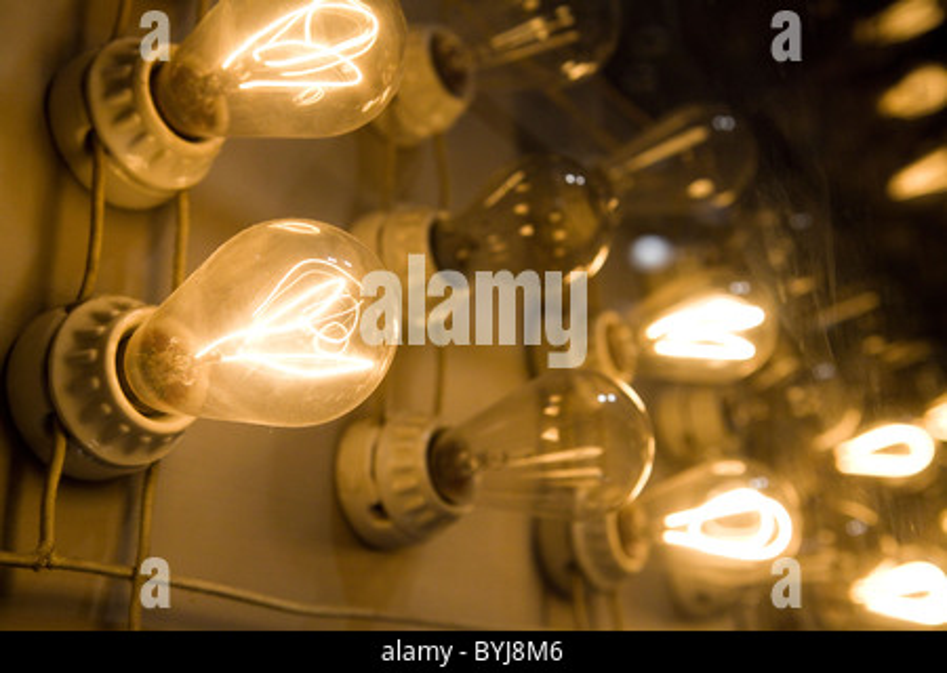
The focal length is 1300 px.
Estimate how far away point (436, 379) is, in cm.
57.8
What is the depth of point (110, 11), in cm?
46.6
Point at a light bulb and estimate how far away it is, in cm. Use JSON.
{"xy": [501, 459], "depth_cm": 52.5}
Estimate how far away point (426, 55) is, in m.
0.567
